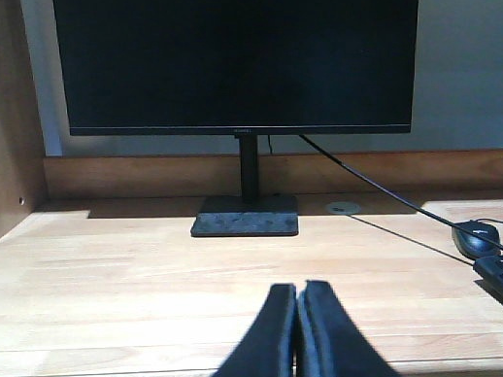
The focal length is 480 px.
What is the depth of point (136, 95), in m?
0.764
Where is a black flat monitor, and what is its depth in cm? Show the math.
Pixel: (235, 53)
Edge pixels: (66, 108), (411, 108)
Size in pixels = 411 - 66 = 345 px
Real size ≈ 54.2 cm
Depth = focal length · real size / size in pixels = 480 · 54.2 / 345 = 75.4 cm
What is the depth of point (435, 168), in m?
0.953
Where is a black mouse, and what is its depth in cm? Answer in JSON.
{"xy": [476, 239], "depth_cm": 68.5}
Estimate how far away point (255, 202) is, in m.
0.917
